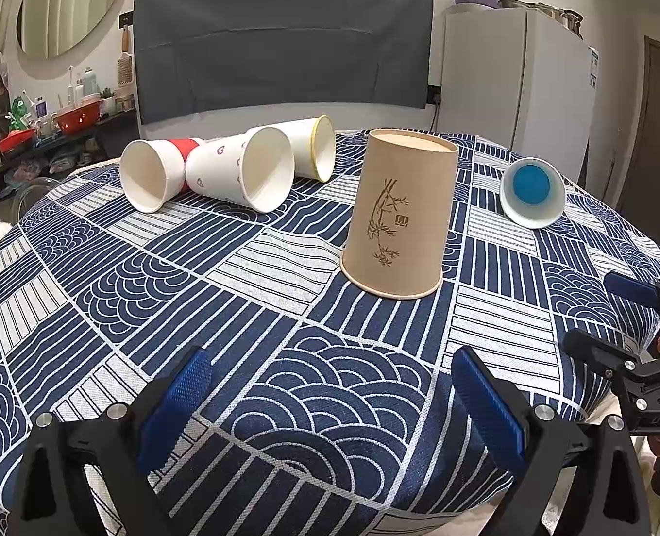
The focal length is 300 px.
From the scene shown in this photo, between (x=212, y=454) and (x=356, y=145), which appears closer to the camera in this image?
(x=212, y=454)

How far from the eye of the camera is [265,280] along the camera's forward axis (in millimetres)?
182

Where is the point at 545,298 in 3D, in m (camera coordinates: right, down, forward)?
(0.155, 0.022, 0.174)

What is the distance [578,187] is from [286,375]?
2.065 feet

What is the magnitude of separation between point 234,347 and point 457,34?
1350 mm

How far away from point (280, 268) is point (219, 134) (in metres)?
1.016

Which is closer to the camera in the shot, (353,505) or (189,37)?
(353,505)

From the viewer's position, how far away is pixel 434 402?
0.117 meters

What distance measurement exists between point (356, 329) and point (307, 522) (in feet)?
0.320

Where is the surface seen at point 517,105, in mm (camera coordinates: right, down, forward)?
(602, -519, 717)

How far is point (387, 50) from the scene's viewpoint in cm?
92.3

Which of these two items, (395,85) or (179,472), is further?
(395,85)

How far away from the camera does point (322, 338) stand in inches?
5.79

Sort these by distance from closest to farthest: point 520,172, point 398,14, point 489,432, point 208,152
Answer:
point 489,432, point 208,152, point 520,172, point 398,14

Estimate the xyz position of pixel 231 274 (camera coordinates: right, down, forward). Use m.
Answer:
(-0.063, 0.004, 0.186)

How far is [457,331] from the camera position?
0.153 metres

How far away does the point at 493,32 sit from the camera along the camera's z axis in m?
0.681

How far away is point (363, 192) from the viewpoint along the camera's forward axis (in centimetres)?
15.8

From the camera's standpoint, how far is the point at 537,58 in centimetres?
57.4

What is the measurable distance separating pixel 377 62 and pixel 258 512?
125.4 cm

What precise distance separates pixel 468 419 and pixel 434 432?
0.018 metres

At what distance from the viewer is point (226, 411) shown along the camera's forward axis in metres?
0.110

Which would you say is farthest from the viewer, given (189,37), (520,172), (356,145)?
(189,37)
